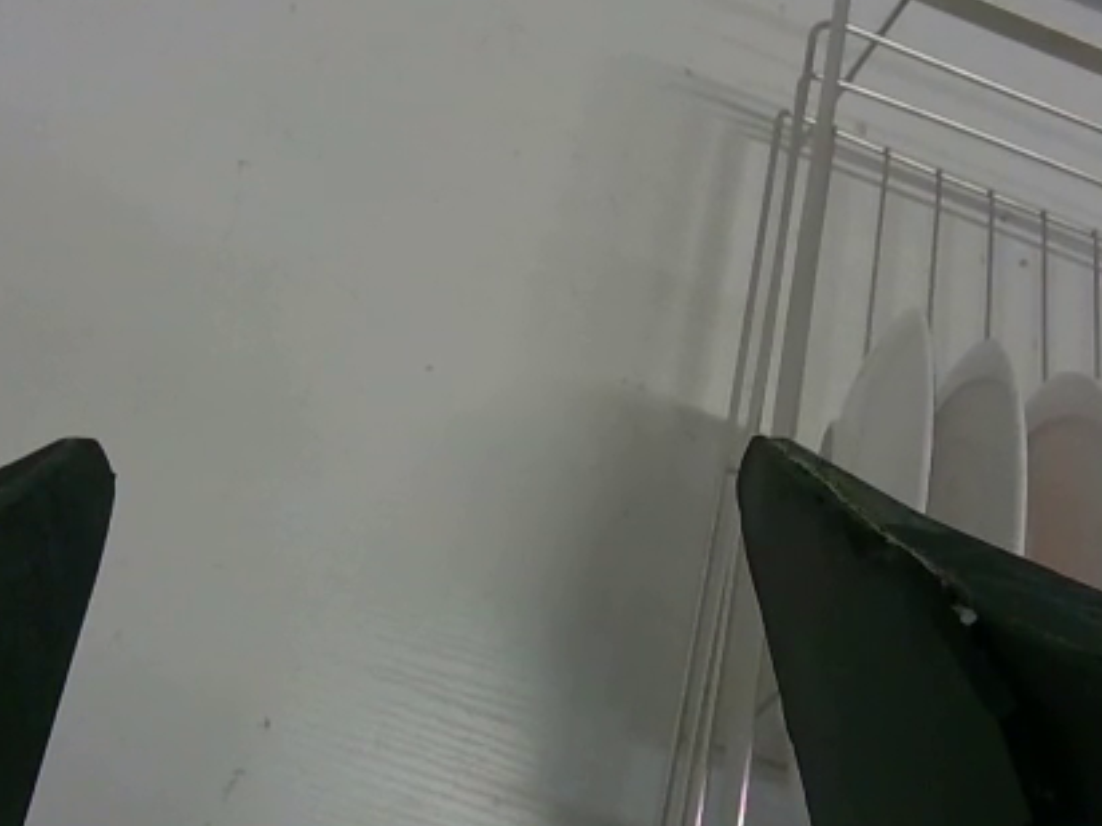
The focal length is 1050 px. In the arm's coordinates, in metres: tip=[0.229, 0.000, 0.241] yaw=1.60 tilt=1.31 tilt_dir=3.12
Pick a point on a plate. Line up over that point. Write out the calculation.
Plate: at (1089, 533)
Going straight down, the gripper lands at: (298, 673)
Offset right in the picture ≈ 0.207 m
Offset up in the picture ≈ 0.023 m
Picture right, in the arm's axes = (cos(yaw), sin(yaw)) = (cos(1.60), sin(1.60)) = (-0.029, 1.000)
Picture up, in the arm's axes = (-sin(yaw), cos(yaw)) = (-1.000, -0.029)
Move = offset right · picture right + offset up · picture up = 0.207 · (-0.029, 1.000) + 0.023 · (-1.000, -0.029) = (-0.029, 0.206) m
Target = tip + move = (0.229, 0.000) + (-0.029, 0.206) = (0.200, 0.206) m
Distance to move = √((-0.029)² + 0.206²) = 0.208 m
Lined up before moving (within 0.02 m)? 0.208 ≥ 0.02, so no
